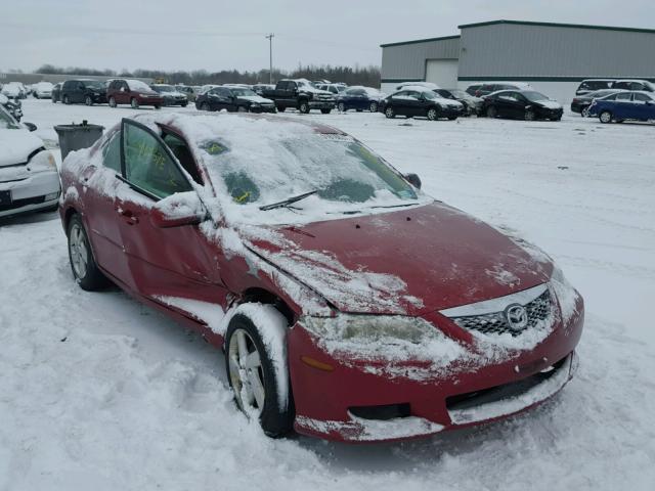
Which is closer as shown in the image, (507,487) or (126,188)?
(507,487)

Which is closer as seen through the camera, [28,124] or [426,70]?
[28,124]

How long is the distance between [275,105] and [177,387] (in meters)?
27.0

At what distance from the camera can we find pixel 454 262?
119 inches

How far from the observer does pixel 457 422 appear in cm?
265

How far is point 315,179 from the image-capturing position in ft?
12.6

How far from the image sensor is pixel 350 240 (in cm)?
316

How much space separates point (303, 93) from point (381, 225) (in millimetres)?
26692

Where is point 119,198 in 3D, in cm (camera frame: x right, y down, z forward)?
(-145, -32, 420)

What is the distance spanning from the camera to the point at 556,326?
295 centimetres

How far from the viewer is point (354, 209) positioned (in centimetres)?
369

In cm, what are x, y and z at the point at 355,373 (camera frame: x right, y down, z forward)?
(12, 55, 257)

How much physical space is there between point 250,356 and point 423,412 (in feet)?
3.09

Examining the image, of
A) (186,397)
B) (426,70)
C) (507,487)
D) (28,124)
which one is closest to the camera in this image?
(507,487)

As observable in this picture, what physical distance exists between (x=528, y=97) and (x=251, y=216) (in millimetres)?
25023

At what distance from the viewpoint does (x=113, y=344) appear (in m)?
4.02

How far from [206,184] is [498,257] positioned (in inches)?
68.2

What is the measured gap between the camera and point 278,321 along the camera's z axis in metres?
2.89

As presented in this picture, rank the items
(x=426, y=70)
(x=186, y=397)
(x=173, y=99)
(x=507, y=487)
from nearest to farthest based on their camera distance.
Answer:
(x=507, y=487) < (x=186, y=397) < (x=173, y=99) < (x=426, y=70)

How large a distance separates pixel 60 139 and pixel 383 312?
27.2 feet

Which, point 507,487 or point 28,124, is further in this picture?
point 28,124

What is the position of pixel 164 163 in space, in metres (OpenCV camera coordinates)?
(-1.09, -0.55, 4.01)

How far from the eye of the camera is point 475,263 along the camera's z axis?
3053 mm
